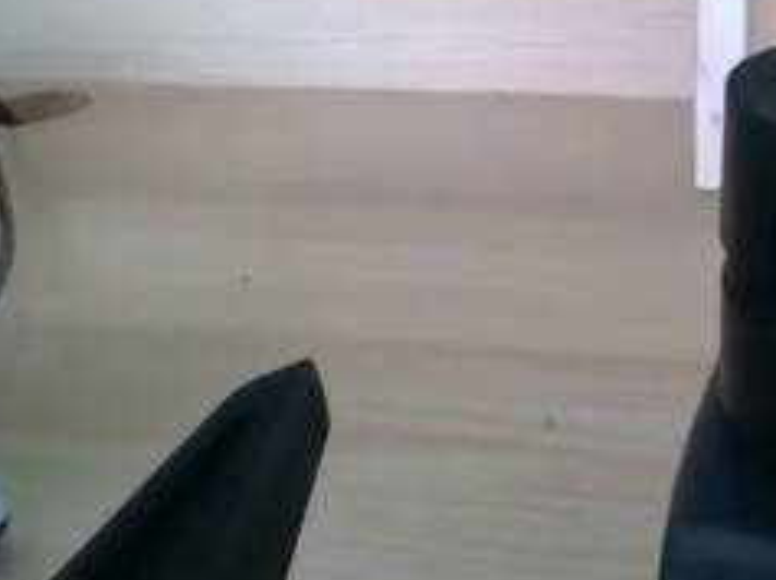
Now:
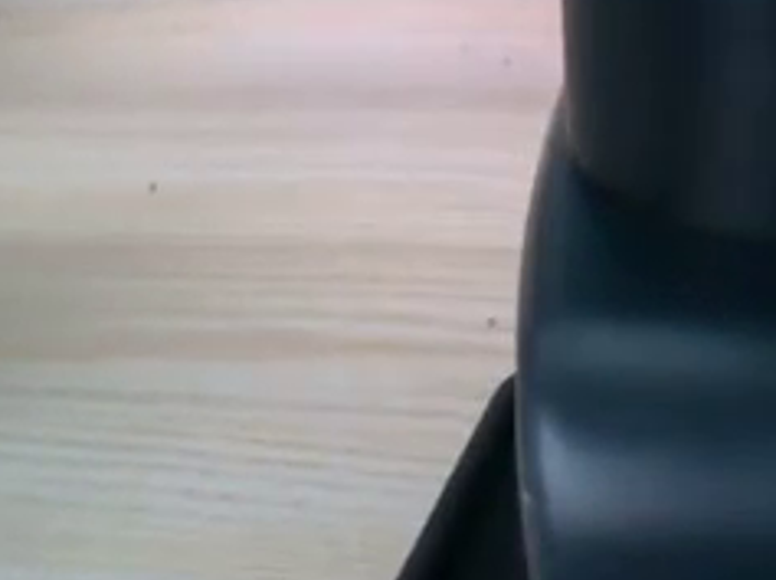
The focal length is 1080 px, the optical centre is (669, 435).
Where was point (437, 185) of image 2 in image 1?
[499, 288]
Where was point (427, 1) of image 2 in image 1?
[485, 104]
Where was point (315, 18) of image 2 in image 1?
[384, 117]
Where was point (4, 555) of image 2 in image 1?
out of view
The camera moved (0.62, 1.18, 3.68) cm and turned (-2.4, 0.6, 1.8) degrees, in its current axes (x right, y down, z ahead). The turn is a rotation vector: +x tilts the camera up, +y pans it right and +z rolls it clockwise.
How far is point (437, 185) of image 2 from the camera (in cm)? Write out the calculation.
In image 1: (499, 288)
Lens distortion: small
With the camera's turn undone = (499, 288) rotated by (2.4, -0.6, -1.8) degrees = (481, 247)
Shift in y = 247 - 185 = 62 px
Pixels from centre = 247 - 435 = -188 px
Depth = (focal length * move down - pixels from centre * move ahead) / shift = (1080 * 1.18 - (-188) * 3.68) / 62 = (1274.4 - (-691.84)) / 62 = 1966.24 / 62 = 31.7 cm
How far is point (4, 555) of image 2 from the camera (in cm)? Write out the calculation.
In image 1: out of view, so can't triangulate
Depth ≈ 19.8 cm
